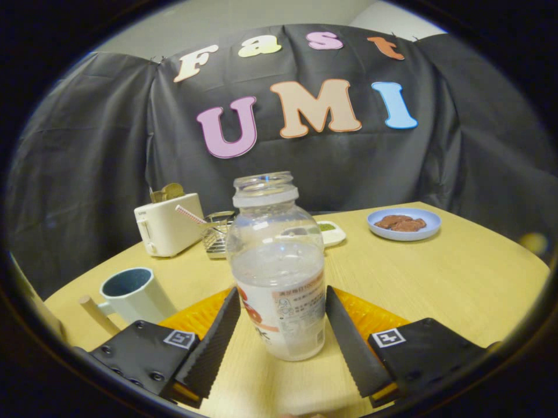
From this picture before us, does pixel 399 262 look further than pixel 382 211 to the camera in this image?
No

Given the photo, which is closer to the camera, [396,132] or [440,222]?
[440,222]

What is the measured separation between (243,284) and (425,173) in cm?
82.0

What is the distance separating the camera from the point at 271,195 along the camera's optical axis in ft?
0.334

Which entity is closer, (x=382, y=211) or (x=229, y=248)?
(x=229, y=248)

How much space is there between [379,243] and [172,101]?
3.950ft

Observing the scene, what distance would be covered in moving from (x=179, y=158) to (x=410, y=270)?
101.4 cm

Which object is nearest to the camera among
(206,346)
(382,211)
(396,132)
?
(206,346)

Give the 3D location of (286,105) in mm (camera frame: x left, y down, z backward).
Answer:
(-24, -494, -682)

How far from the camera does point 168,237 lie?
0.447 meters

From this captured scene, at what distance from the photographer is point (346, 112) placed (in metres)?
0.641

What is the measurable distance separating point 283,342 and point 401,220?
437 millimetres

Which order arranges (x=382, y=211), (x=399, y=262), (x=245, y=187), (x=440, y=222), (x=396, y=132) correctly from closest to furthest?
(x=245, y=187) < (x=399, y=262) < (x=440, y=222) < (x=382, y=211) < (x=396, y=132)

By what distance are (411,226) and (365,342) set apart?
0.398 metres

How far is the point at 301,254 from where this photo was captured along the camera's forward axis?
103 millimetres

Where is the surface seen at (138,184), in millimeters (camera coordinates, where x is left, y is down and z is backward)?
(751, -158, -805)

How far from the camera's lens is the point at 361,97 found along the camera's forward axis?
614mm

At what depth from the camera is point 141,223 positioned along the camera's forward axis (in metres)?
0.422

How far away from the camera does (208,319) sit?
9.1 centimetres

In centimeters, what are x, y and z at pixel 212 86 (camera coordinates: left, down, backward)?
(34.4, -71.2, -72.3)

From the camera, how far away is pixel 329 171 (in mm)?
715

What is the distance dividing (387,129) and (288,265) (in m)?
0.788

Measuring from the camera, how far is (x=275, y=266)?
0.099 metres
